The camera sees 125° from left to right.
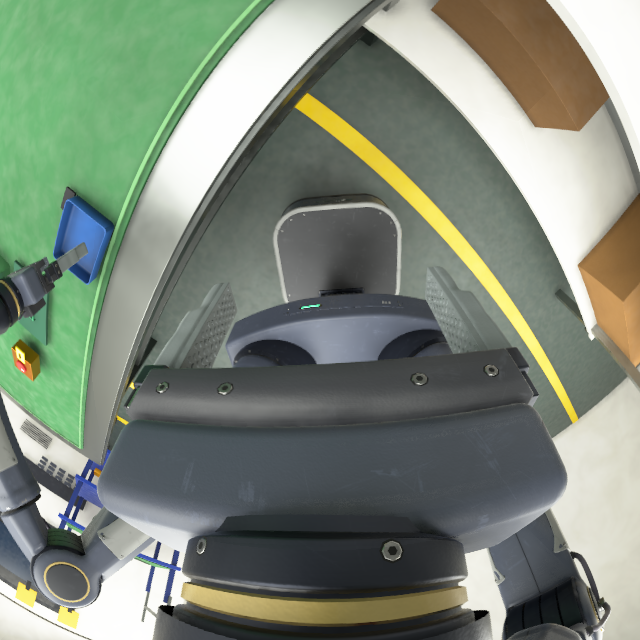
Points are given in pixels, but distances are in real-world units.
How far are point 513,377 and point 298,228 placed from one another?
1022 millimetres

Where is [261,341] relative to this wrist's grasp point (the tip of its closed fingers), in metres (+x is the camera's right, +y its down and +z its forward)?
(-0.110, 0.056, 0.360)

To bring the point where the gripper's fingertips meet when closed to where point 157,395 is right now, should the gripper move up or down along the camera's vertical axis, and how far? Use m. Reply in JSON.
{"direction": "down", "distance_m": 0.039}

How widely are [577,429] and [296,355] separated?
3455 millimetres

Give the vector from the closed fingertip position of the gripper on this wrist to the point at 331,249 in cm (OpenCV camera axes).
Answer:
(3.8, -24.3, 89.9)

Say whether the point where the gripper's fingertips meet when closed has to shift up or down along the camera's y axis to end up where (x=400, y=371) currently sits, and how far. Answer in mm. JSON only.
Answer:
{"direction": "down", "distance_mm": 31}

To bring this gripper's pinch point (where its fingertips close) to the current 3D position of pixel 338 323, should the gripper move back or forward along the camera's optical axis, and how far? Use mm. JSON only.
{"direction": "forward", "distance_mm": 339}

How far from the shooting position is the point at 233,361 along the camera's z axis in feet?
1.837

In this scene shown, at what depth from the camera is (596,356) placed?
1.686 meters

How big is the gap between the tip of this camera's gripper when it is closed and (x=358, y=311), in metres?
0.345

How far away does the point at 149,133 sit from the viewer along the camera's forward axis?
1.061 ft

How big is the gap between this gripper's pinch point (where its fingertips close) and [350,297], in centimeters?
38.5

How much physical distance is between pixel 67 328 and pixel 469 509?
82.1 cm

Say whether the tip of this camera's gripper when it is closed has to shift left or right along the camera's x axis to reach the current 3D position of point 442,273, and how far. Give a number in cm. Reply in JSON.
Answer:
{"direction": "right", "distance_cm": 5.9}

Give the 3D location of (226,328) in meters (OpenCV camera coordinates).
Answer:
(-0.051, 0.005, 0.153)

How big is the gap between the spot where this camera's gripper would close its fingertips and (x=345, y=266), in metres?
0.959

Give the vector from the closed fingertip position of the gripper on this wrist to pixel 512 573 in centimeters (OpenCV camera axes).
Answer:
(19.3, 27.8, 1.0)

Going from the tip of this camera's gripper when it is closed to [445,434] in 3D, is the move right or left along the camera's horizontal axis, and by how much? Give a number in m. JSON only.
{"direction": "right", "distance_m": 0.022}

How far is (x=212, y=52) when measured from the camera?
25.8cm

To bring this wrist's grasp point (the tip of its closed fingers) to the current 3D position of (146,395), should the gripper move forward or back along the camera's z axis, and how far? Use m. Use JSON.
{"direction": "back", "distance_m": 0.090}
